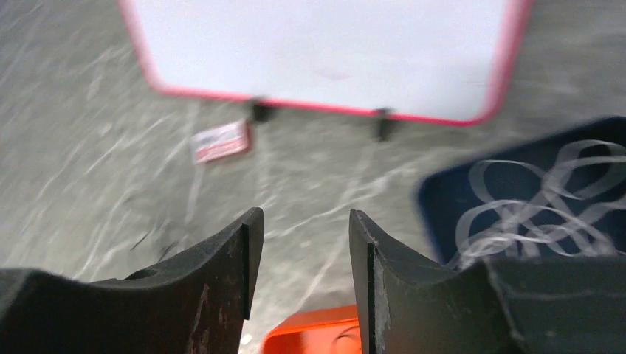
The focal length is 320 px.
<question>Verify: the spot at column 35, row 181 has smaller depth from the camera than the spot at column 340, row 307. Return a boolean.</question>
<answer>False</answer>
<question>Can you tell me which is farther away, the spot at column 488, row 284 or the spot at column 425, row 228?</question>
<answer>The spot at column 425, row 228 lies farther out.</answer>
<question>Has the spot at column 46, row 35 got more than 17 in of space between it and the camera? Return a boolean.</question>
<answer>True</answer>
